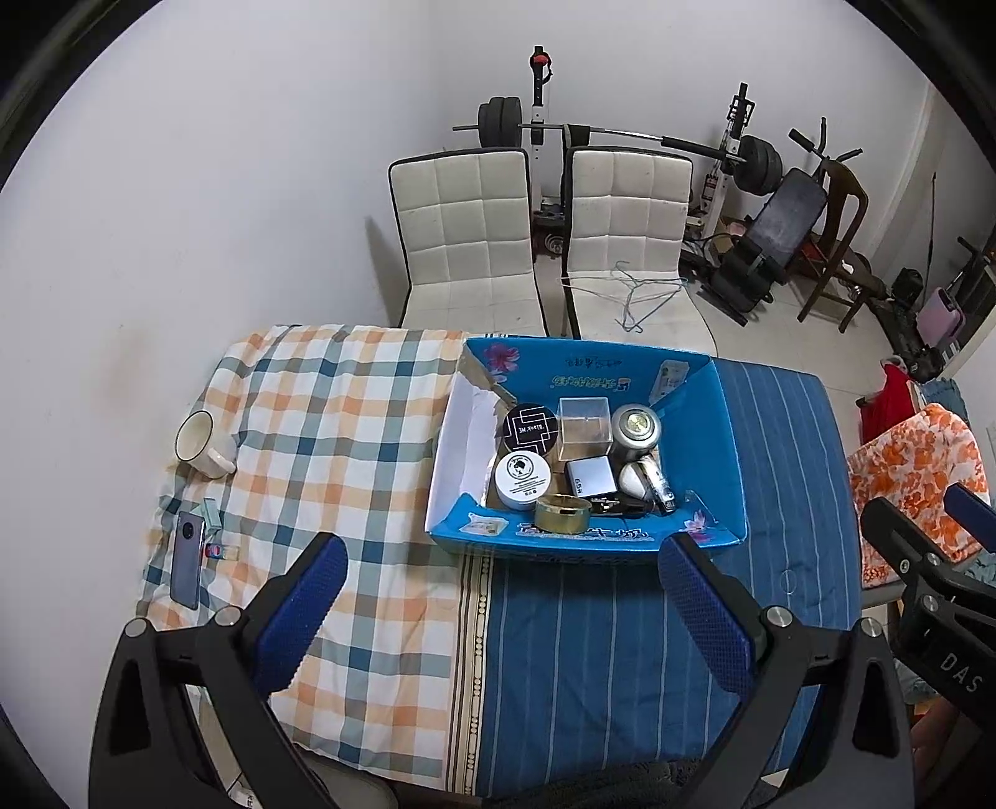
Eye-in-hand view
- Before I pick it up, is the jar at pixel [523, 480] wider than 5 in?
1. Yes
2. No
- 2
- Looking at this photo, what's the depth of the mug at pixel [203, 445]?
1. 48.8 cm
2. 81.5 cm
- 1
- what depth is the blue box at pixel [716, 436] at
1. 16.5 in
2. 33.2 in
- 1
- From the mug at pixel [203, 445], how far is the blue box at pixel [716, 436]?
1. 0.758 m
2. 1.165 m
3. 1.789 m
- 1
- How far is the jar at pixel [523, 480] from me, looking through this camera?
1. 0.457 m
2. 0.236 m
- 1
